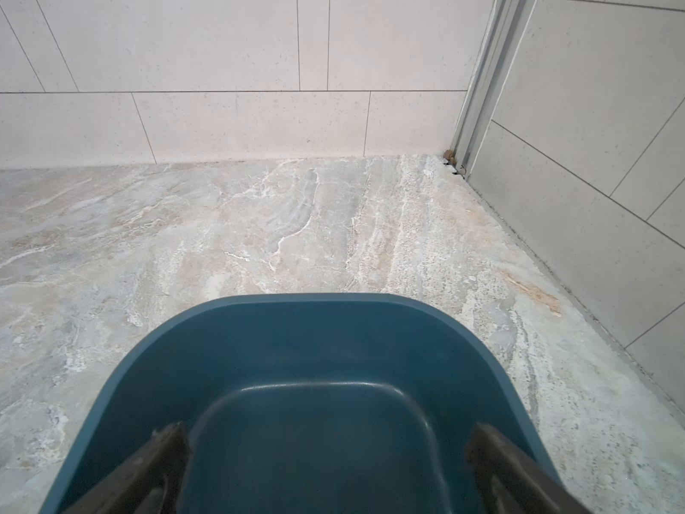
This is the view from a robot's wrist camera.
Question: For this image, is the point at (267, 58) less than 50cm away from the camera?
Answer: yes

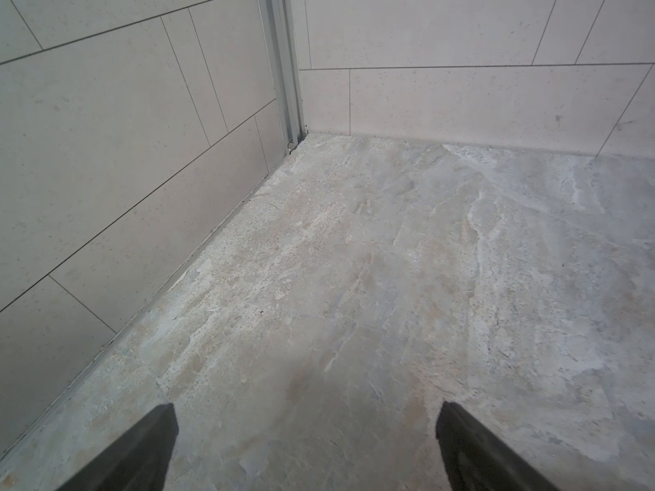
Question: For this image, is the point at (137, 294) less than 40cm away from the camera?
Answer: yes

